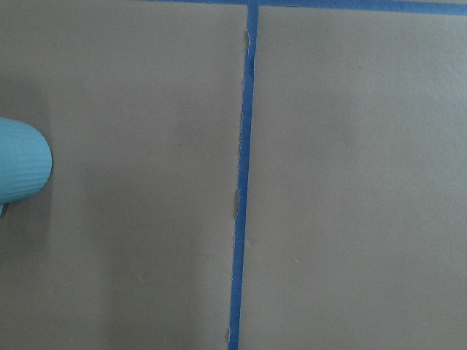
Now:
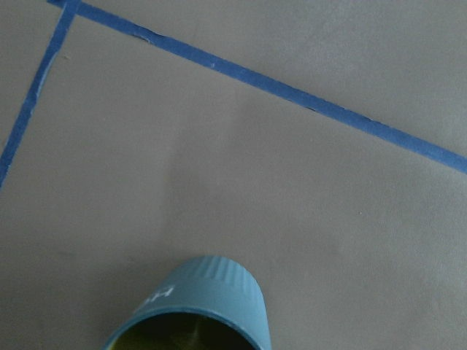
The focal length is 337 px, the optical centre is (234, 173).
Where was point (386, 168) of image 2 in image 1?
[98, 18]
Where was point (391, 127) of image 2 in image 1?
out of view
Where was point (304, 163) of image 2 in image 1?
[42, 36]
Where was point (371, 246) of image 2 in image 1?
[109, 77]
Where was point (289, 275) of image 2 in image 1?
[61, 118]
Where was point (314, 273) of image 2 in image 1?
[77, 111]
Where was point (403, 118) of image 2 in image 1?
out of view
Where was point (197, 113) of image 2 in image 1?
out of view
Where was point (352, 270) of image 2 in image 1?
[102, 98]
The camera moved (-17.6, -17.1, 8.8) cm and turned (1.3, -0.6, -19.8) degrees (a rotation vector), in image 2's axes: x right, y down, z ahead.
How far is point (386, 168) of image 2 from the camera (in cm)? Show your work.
Match in image 1: (98, 18)
Lens distortion: small
Corrected for the turn = (98, 18) rotated by (-1.3, 0.6, 19.8) degrees = (162, -8)
Disparity in x = 162 - 386 = -224 px
Pixels from centre = 162 - 234 = -72 px
Depth = (focal length * move right - pixels from centre * move ahead) / disparity = (337 * (-17.6) - (-72) * 8.8) / (-224) = (-5931.2 - (-633.6)) / (-224) = -5297.6 / (-224) = 23.7 cm
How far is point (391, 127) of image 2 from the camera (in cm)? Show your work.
Match in image 1: out of view, so can't triangulate
Depth by eye ~ 23.6 cm
